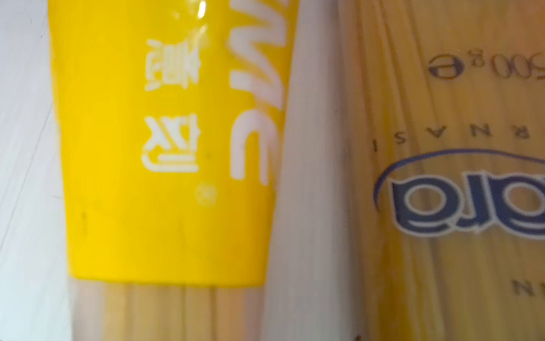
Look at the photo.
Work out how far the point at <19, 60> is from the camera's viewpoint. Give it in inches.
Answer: About 6.7 in.
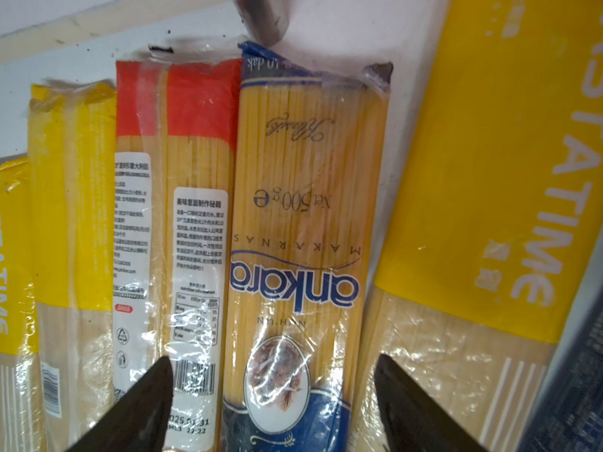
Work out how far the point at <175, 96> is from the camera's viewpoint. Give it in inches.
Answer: About 5.5 in.
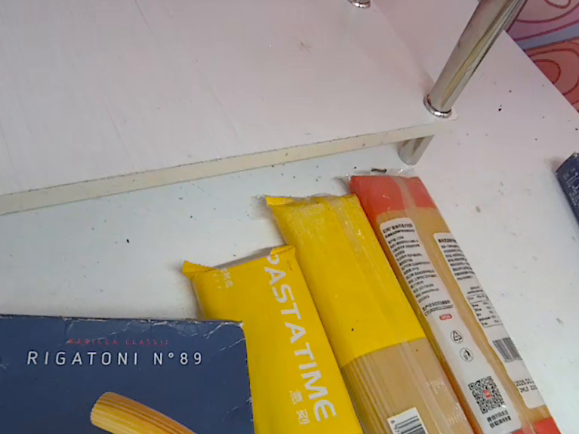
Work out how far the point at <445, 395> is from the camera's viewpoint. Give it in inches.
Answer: About 14.2 in.
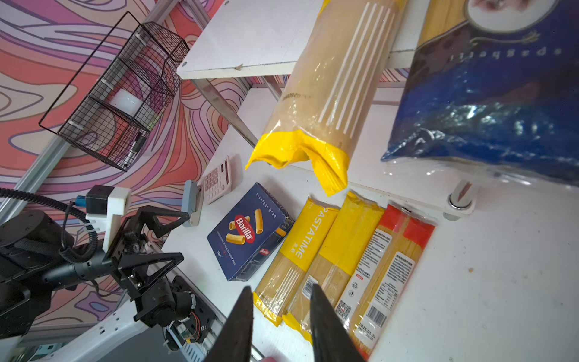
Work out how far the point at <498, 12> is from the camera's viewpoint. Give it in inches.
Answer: About 4.4 in.
